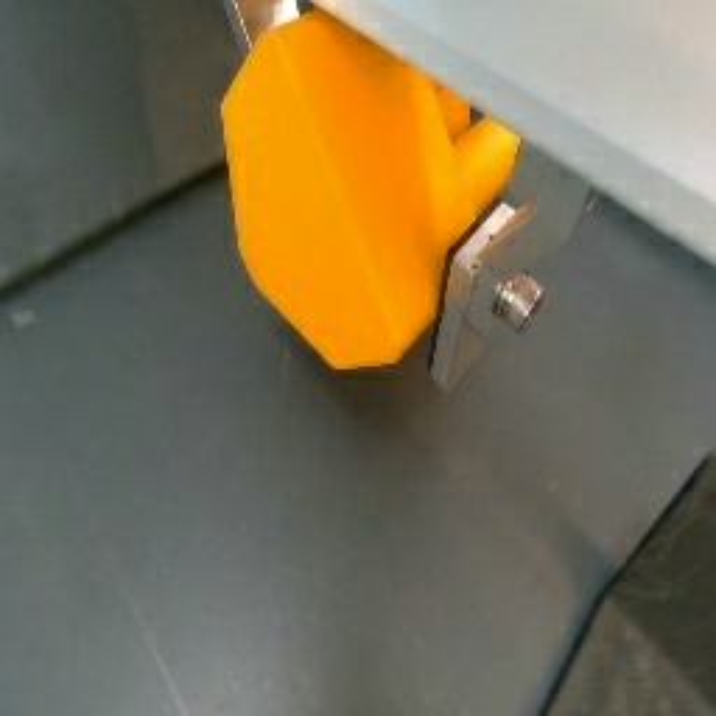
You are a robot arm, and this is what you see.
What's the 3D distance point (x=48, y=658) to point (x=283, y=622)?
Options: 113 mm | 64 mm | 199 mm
64 mm
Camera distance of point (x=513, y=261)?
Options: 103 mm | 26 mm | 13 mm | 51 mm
103 mm
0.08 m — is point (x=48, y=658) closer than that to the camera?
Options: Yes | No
No
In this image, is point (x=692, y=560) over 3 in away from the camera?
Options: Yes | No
Yes
